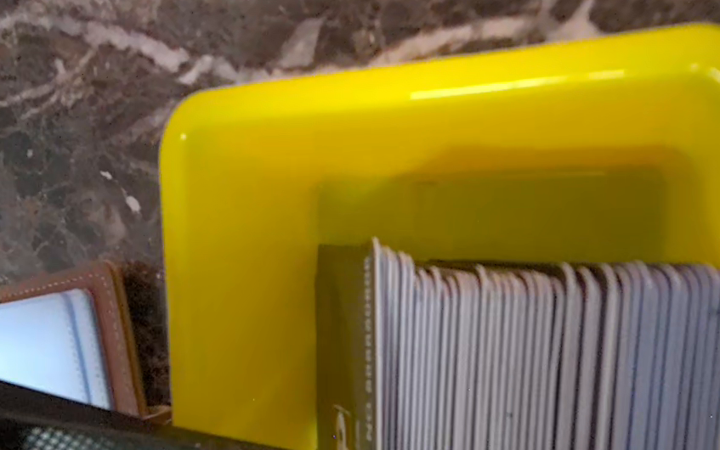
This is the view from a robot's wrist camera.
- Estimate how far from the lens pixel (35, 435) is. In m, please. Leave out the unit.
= 0.090
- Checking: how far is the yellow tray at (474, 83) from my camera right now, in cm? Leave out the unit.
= 8.5
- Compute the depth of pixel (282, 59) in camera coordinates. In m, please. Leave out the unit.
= 0.150
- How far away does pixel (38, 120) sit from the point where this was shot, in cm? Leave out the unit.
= 19.0
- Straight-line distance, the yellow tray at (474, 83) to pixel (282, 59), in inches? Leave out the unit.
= 3.0
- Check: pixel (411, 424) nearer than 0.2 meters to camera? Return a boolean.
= True
